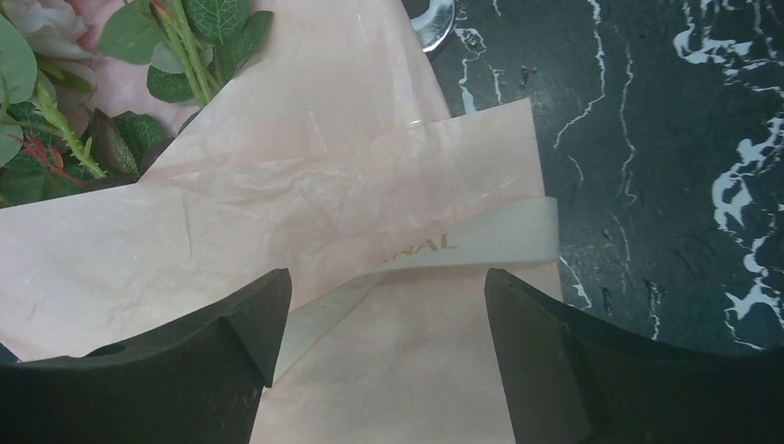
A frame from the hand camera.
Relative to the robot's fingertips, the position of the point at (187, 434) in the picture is lower.
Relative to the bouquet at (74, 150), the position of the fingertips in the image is lower.
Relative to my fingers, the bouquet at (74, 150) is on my left.
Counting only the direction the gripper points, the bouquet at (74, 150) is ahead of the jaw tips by 7.3 cm.
